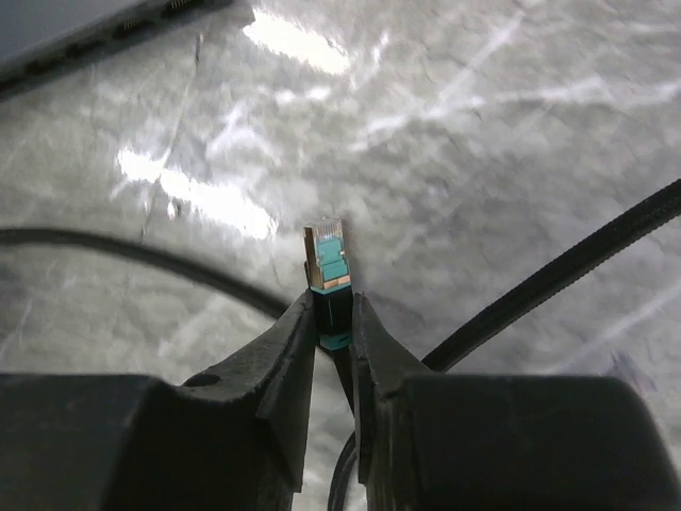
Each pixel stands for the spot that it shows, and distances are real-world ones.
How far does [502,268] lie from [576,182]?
0.121ft

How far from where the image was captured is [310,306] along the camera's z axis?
5.17 inches

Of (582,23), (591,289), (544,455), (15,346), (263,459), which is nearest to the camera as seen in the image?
(544,455)

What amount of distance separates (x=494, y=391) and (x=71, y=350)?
0.186 metres

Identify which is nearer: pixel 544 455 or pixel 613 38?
pixel 544 455

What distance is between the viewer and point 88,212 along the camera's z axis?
151 millimetres

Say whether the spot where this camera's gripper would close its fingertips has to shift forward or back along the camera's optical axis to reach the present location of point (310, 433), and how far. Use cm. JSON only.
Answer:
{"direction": "forward", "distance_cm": 2.4}

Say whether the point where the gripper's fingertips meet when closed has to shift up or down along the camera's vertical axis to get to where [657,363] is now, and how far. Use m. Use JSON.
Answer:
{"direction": "down", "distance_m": 0.022}

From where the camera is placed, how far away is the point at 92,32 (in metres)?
0.112

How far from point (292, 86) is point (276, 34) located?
1.6 centimetres

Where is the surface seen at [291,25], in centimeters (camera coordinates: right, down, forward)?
(-1.8, -7.1, 12.9)

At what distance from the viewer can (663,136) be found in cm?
13.1

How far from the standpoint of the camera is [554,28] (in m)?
0.125

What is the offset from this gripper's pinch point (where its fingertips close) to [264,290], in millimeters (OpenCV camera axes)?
(-26, -5, 6)

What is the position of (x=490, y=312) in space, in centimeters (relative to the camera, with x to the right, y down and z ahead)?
(4.1, 1.7, 12.1)

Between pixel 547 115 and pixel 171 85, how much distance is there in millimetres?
122

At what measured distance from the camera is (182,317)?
161 millimetres

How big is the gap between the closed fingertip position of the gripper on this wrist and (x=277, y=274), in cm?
2.4

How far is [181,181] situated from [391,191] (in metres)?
0.073

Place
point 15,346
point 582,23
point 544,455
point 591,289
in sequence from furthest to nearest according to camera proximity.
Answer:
point 15,346 > point 591,289 > point 582,23 > point 544,455

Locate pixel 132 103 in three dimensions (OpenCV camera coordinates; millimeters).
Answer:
(-72, -50, 139)

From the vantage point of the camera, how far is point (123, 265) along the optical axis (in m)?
0.156

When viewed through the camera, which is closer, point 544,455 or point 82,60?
point 544,455

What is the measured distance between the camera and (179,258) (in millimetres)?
154

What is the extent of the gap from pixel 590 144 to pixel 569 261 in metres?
0.050

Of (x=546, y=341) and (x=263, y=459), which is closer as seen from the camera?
(x=263, y=459)

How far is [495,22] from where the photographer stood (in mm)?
125
